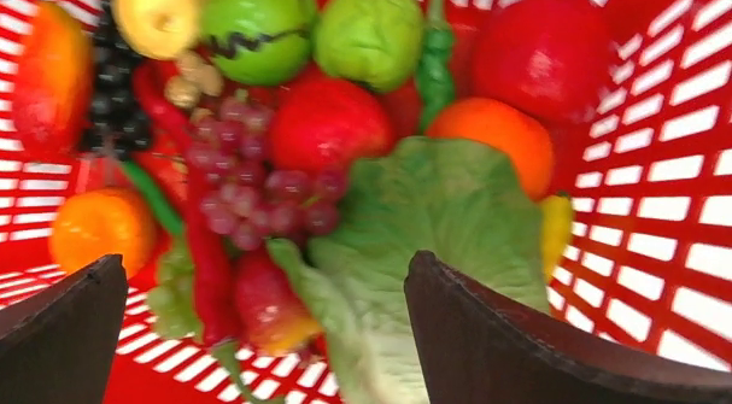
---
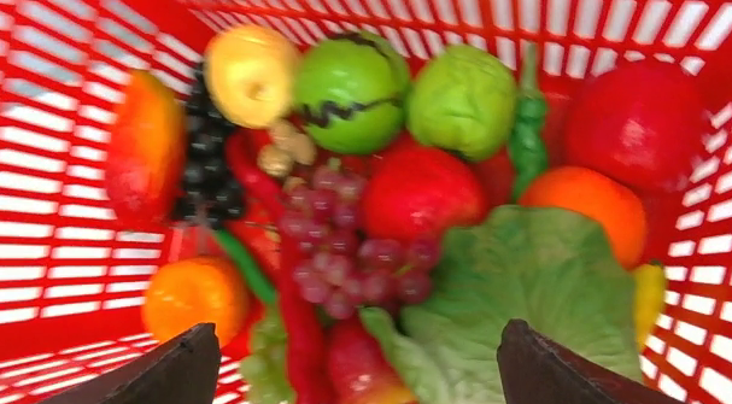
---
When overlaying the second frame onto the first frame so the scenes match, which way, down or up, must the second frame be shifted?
up
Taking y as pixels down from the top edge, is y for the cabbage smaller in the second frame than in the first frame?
no
